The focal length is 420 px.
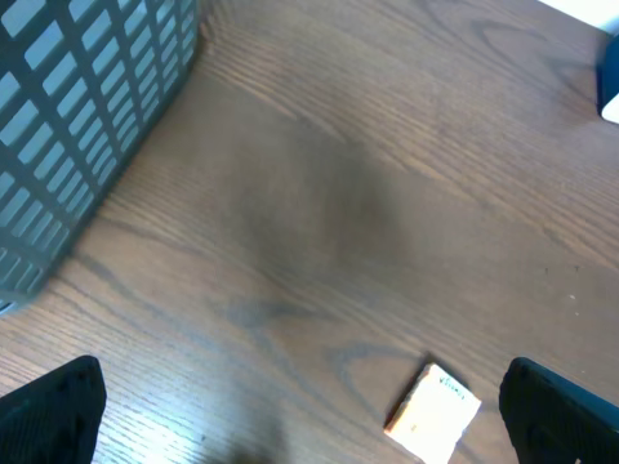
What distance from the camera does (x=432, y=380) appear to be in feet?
1.21

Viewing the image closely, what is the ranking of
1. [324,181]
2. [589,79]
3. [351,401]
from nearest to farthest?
[351,401], [324,181], [589,79]

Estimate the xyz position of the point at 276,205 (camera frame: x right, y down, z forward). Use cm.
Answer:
(-3.4, -2.7, 42.6)

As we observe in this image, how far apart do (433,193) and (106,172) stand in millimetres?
328

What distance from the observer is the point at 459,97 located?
50.8cm

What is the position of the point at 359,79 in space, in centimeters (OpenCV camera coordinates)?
(5.8, -17.9, 49.1)

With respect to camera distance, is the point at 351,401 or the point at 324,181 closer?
the point at 351,401

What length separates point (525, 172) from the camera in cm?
49.0

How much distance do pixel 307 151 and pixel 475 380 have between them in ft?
0.93

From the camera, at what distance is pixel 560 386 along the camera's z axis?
7.9cm

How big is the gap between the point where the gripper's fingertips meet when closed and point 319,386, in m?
0.30

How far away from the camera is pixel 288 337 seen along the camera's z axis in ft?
1.27

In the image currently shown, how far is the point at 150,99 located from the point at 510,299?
0.40 m

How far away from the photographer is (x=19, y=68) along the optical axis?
197mm

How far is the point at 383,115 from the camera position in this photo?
0.48 meters

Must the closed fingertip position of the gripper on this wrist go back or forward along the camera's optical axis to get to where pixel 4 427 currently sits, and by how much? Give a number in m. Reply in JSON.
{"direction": "back", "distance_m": 0.029}

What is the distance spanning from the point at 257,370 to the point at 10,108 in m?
0.27

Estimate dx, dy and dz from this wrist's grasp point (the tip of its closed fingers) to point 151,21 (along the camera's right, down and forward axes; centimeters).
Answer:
(-11.0, -18.5, 20.1)

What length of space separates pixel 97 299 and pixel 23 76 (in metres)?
0.22

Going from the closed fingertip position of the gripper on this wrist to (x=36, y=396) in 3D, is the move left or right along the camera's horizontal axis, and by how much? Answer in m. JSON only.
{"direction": "left", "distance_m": 0.046}

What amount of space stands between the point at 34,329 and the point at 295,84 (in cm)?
35.7

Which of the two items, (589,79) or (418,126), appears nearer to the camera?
(418,126)

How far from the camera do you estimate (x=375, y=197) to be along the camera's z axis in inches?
17.60

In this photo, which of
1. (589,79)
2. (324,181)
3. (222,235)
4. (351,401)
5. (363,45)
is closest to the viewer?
(351,401)

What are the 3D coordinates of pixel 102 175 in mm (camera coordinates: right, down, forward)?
(-178, -48, 355)

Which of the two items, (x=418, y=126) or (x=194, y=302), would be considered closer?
(x=194, y=302)

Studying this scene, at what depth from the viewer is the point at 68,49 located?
0.22 m
